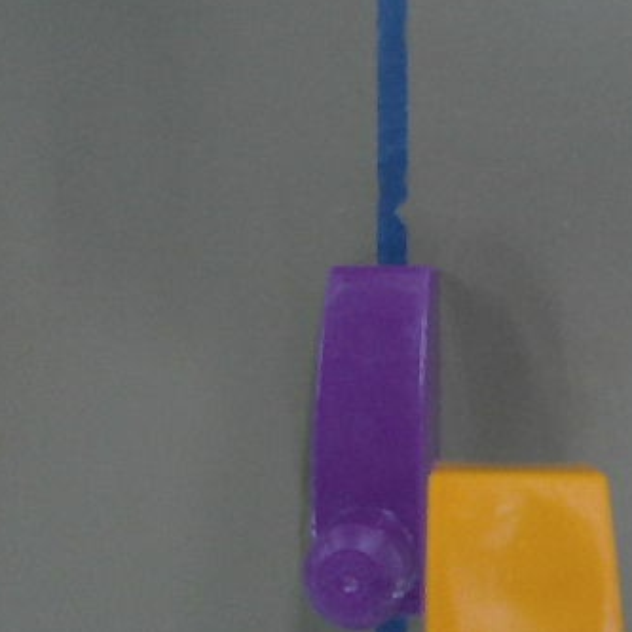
The estimated depth of the purple block from the camera is 24 cm.
The purple block has a width of 3 cm.
Lengthwise, the purple block comes in at around 9 cm.
